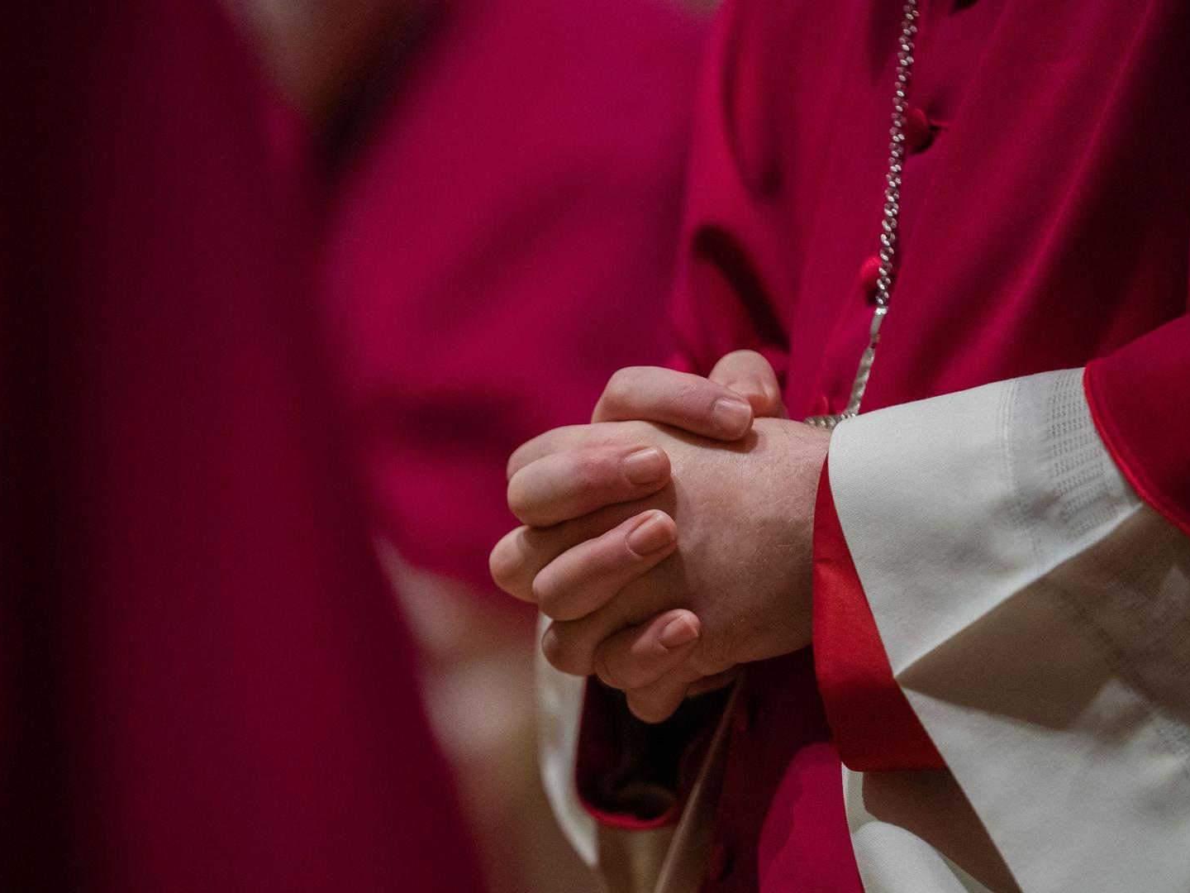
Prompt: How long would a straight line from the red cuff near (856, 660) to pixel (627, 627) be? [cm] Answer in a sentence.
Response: Measured point to point, the red cuff near (856, 660) and pixel (627, 627) are 10.8 cm apart.

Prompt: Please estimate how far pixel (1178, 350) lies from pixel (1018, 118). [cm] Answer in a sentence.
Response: Pixel (1178, 350) and pixel (1018, 118) sit about 14.5 cm from each other.

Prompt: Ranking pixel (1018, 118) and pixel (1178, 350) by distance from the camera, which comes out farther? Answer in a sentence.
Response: Of the two, pixel (1018, 118) and pixel (1178, 350), the farther is pixel (1018, 118).

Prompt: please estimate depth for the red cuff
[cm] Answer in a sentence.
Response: The range from the camera to the red cuff is 55.5 cm.

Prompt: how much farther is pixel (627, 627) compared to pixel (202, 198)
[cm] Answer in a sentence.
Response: The depth of pixel (627, 627) minus the depth of pixel (202, 198) comes out to 22.3 cm.

